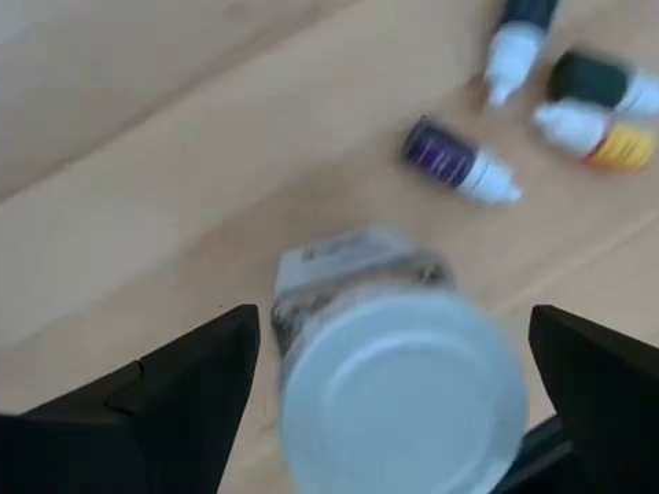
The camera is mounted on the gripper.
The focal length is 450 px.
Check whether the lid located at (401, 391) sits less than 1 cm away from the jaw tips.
No.
